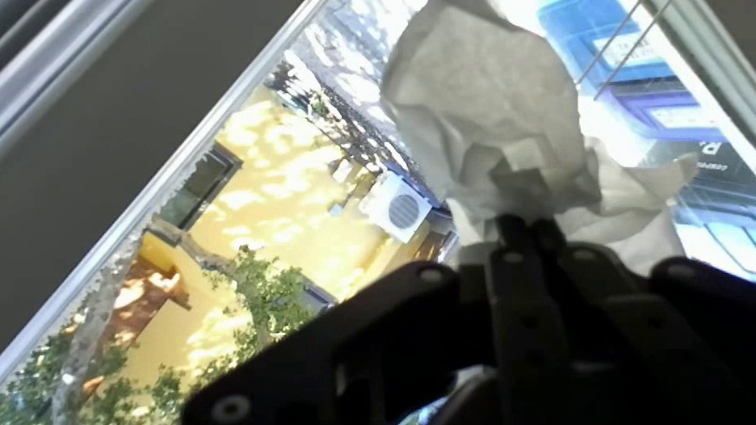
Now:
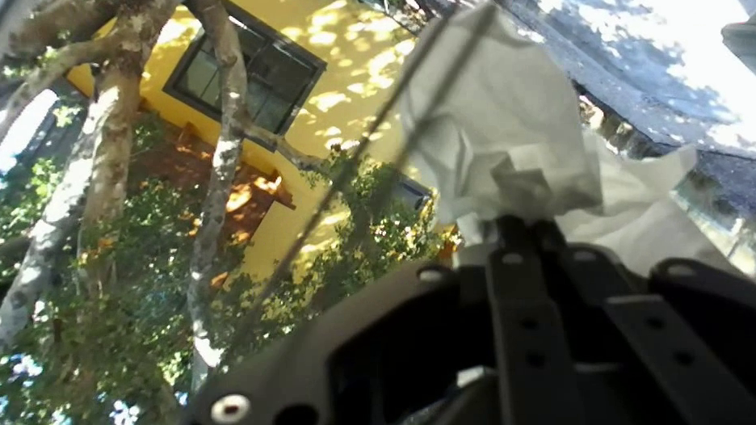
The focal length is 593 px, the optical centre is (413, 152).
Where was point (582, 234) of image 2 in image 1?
moved
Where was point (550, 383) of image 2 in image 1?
on the gripper
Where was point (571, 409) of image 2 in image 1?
on the gripper
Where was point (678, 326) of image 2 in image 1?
on the gripper
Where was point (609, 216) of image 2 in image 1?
moved
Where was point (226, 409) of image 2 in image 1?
on the gripper
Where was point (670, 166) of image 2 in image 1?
moved
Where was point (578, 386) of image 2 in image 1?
on the gripper
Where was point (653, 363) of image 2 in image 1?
on the gripper
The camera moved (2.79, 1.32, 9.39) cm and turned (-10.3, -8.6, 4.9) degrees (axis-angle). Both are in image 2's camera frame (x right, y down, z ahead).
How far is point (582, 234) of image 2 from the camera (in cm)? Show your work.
Same point in image 1: it moved, so can't triangulate
Depth by eye ≈ 15.5 cm
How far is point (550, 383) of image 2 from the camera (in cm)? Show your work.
Same point in image 1: it moves with the camera, so can't triangulate
Depth by eye ≈ 8.3 cm
